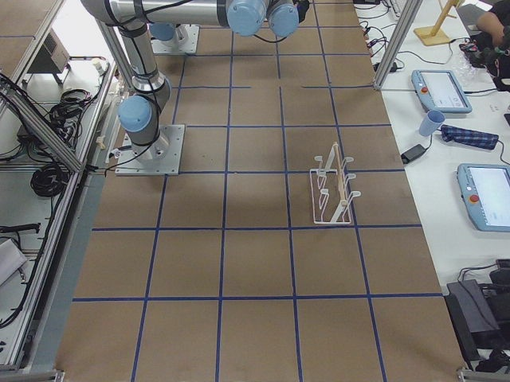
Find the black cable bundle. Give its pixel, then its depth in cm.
(49, 179), 199.7 cm
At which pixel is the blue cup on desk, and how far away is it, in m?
(432, 119), 1.295 m
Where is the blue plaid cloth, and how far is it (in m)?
(449, 133), 1.332 m
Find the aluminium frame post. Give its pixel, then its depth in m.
(403, 28), 1.141 m
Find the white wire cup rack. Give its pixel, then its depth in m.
(331, 201), 1.115 m
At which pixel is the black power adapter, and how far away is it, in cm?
(406, 156), 127.9 cm
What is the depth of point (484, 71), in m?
1.577
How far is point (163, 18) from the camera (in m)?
0.678
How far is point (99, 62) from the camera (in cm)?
242.4
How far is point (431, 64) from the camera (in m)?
1.614
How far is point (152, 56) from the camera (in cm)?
98.2
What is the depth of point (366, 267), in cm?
98.7
